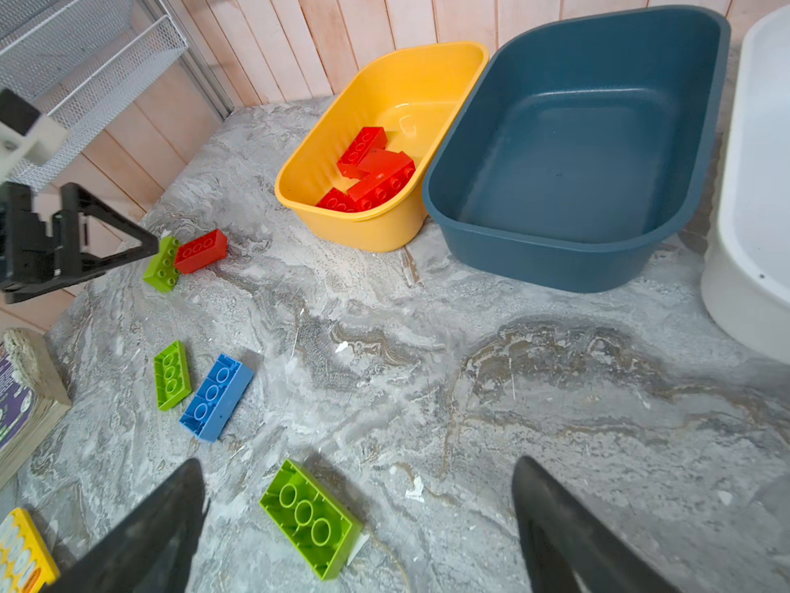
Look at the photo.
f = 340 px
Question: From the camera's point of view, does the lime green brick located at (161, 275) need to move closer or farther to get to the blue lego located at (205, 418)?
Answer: closer

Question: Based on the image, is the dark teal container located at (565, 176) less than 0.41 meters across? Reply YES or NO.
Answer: YES.

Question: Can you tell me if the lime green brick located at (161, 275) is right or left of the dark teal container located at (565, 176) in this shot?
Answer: left

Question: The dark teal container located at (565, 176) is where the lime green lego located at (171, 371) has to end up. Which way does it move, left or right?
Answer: right

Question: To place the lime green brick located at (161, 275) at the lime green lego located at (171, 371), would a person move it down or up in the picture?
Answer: down

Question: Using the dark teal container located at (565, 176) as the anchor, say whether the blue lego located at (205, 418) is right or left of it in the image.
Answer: left

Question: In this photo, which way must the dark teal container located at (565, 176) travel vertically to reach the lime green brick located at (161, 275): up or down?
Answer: down

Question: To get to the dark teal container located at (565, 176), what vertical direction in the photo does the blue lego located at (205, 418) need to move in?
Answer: up

